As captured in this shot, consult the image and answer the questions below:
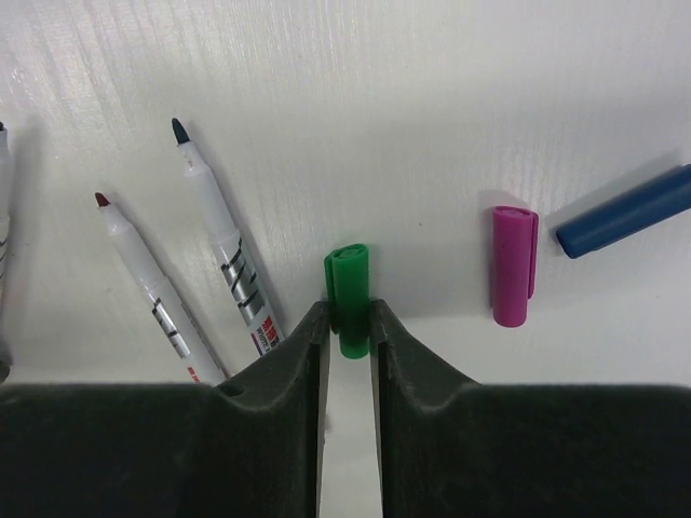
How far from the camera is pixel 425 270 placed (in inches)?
5.47

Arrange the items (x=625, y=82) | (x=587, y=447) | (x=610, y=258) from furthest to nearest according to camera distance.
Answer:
(x=610, y=258), (x=625, y=82), (x=587, y=447)

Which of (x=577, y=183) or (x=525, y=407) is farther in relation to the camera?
(x=577, y=183)

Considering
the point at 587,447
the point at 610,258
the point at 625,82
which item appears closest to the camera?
the point at 587,447

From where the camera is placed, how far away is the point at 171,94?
112 mm

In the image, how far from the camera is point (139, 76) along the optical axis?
4.34 inches

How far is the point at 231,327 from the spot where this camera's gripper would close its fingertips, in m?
0.042

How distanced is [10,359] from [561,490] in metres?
0.193

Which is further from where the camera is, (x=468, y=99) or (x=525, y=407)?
(x=468, y=99)

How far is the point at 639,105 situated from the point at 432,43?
60mm

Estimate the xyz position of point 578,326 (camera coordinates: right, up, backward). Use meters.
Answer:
(0.080, -0.022, -0.150)

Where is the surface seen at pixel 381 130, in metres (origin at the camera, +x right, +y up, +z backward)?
(0.008, 0.037, -0.117)

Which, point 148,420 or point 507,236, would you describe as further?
point 507,236

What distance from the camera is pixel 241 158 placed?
0.396 ft

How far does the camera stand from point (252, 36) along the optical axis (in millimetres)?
106

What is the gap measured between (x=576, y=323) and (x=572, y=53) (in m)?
0.089

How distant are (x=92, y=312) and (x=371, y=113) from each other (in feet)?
0.382

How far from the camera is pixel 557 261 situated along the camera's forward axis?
5.40 inches

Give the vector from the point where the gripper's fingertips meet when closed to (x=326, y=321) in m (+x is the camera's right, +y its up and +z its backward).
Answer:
(-0.007, -0.001, 0.024)

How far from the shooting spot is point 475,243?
0.440ft

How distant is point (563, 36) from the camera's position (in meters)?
0.106

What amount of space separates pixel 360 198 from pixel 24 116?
9.5 centimetres

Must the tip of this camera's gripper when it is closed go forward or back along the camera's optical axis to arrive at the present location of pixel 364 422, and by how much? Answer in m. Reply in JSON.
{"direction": "forward", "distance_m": 0.024}

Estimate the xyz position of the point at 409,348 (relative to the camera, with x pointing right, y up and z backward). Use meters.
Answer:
(0.013, -0.019, -0.099)

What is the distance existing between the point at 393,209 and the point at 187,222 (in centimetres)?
6.4

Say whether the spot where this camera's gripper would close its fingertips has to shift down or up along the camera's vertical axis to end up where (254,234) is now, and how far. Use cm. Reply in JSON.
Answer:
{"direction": "up", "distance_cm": 2.5}

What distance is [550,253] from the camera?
0.136 meters
